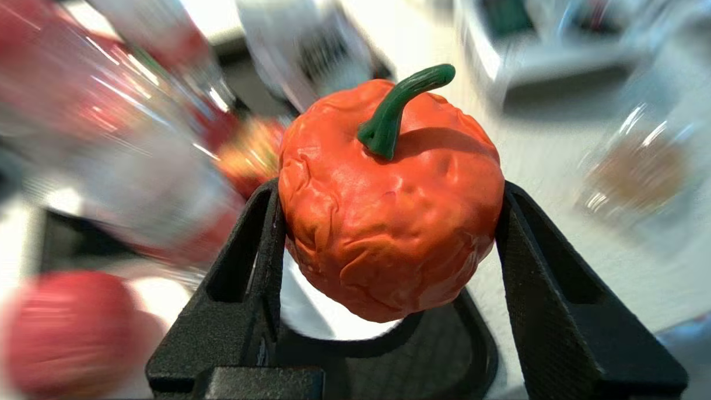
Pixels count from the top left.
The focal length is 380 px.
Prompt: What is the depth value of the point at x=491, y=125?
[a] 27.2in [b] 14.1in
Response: b

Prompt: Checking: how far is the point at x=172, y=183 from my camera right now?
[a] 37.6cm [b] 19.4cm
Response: b

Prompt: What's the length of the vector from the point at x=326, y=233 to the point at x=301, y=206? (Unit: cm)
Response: 1.1cm

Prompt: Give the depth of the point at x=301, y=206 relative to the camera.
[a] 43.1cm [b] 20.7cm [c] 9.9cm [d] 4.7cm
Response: c

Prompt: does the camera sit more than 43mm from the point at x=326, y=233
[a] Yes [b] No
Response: a

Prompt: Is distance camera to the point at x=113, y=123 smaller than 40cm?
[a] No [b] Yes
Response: b

